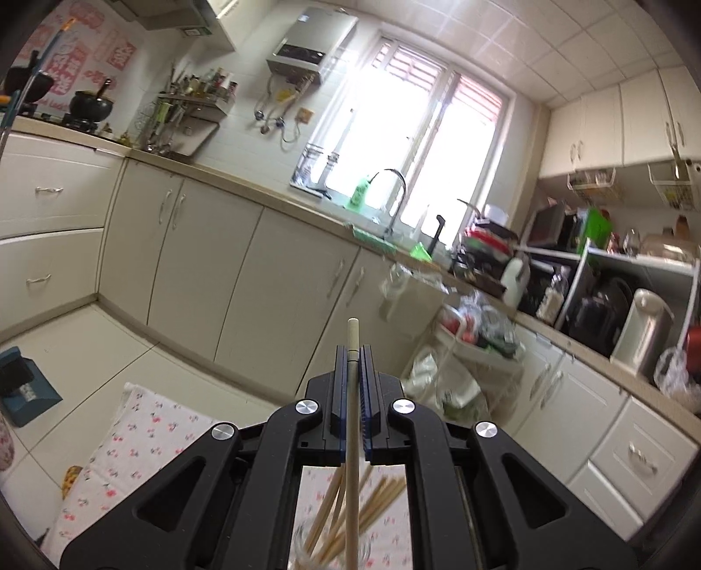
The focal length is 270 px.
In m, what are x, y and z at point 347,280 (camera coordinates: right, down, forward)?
(-0.005, -0.017, 0.956)

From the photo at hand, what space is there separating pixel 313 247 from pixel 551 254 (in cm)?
114.8

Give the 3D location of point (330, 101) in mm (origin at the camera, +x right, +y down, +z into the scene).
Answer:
(-106, -1078, 1315)

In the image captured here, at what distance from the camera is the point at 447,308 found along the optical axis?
0.867 meters

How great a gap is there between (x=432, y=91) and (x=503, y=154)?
2.110ft

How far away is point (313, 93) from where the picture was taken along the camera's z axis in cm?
129.1

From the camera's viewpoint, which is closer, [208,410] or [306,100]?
[208,410]

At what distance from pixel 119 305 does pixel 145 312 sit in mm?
186

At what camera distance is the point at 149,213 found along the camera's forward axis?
2.823 ft

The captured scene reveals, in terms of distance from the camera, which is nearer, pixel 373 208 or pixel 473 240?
pixel 473 240

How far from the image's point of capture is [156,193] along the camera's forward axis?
846 mm

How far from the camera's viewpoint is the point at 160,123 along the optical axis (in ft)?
3.542

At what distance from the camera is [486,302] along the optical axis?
888 mm

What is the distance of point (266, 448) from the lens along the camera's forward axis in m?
0.060

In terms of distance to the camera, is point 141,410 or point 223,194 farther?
point 223,194

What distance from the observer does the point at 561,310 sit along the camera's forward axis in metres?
0.901

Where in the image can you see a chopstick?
(351, 421)

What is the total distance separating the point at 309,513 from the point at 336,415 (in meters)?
0.329
